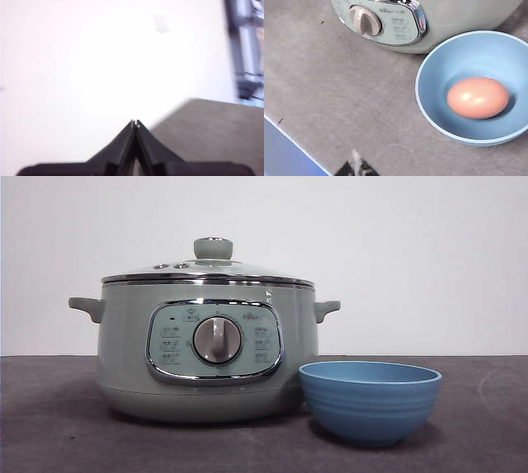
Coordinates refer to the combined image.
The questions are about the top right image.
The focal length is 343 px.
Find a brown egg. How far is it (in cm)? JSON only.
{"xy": [478, 98], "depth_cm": 34.1}
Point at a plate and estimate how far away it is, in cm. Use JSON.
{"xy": [442, 69], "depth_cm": 37.5}
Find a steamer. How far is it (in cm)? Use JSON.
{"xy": [427, 0], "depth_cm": 32.2}
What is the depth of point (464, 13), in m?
0.343
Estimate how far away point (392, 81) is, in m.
0.422
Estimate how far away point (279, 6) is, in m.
0.539
